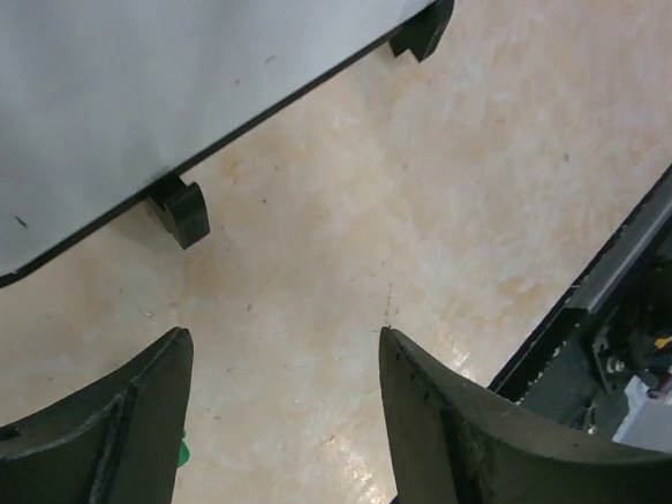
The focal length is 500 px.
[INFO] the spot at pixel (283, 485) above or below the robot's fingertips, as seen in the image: below
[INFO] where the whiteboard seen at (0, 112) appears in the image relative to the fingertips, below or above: above
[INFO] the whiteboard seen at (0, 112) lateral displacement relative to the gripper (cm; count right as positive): -6
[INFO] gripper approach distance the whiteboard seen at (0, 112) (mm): 13
